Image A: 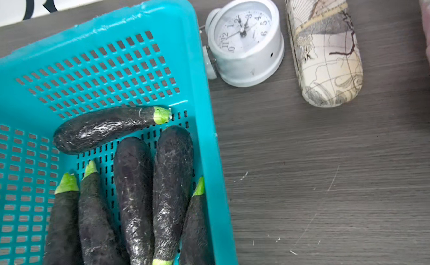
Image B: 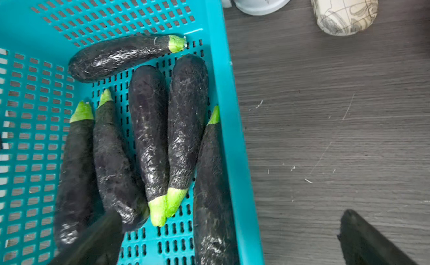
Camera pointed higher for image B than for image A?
No.
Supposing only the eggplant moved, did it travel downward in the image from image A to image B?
No.
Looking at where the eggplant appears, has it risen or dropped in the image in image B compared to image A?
Risen.
